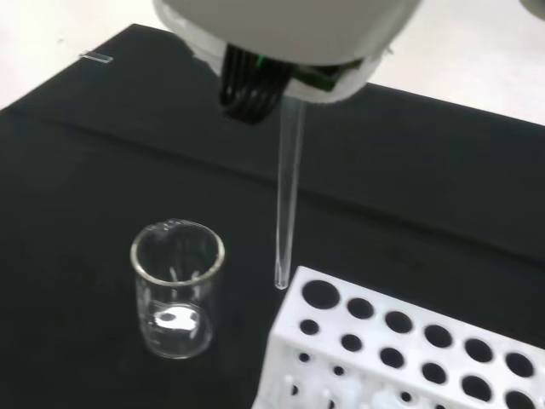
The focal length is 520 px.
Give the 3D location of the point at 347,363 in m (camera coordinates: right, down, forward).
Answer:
(0.049, 0.108, 0.355)

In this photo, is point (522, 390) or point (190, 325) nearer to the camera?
point (522, 390)

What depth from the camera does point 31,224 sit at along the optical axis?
0.531m

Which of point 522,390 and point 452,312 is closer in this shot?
point 522,390

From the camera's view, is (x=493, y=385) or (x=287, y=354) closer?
(x=493, y=385)

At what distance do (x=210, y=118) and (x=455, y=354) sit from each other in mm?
472

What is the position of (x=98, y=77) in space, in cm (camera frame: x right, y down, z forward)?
(-26.1, -18.8, 77.5)

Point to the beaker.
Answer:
(177,289)

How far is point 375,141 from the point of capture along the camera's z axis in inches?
28.69

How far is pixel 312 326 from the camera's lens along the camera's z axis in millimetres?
373

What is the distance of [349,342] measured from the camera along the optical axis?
36.9 centimetres

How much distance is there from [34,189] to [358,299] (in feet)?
1.244

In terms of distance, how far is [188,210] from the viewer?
574 millimetres

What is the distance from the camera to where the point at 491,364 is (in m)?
0.373

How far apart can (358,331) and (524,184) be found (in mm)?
431

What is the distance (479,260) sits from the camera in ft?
1.856

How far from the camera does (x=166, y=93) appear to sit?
76.4cm

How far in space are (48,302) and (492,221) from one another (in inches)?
19.14
